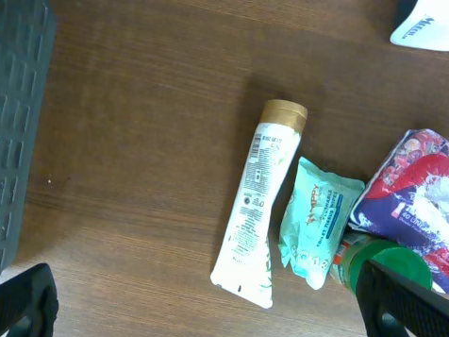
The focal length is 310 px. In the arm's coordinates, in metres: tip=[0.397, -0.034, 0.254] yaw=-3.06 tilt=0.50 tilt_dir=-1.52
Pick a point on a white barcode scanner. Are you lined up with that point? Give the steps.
White barcode scanner: at (440, 25)
Going straight down, the gripper lands at: (203, 210)
Error right in the image ≈ 0.249 m
Error up in the image ≈ 0.199 m
Image right, in the arm's axes = (cos(yaw), sin(yaw)) = (cos(-3.06), sin(-3.06)) = (-0.997, -0.082)
Image up, in the arm's axes = (-sin(yaw), cos(yaw)) = (0.082, -0.997)
Move = error right × image right + error up × image up = 0.249 × (-0.997, -0.082) + 0.199 × (0.082, -0.997) = (-0.232, -0.219) m
Target = tip + move = (0.397, -0.034) + (-0.232, -0.219) = (0.165, -0.253) m
Length of the move = √((-0.232)² + (-0.219)²) = 0.319 m
Lined up (within 0.02 m)? 0.319 ≥ 0.02, so no
